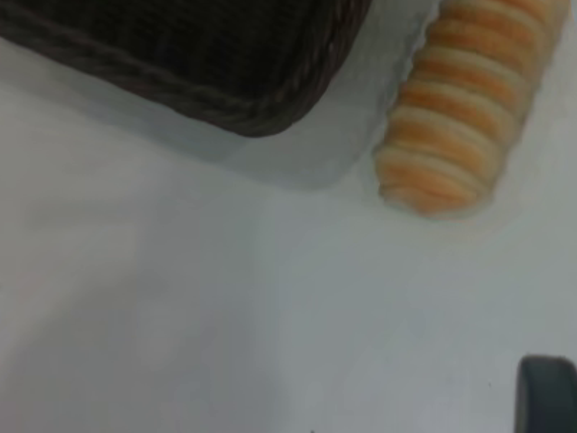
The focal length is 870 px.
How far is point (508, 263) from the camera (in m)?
0.439
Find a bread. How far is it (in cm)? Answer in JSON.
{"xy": [462, 104], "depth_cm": 42.2}
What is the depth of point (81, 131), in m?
0.498
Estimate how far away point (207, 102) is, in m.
0.377
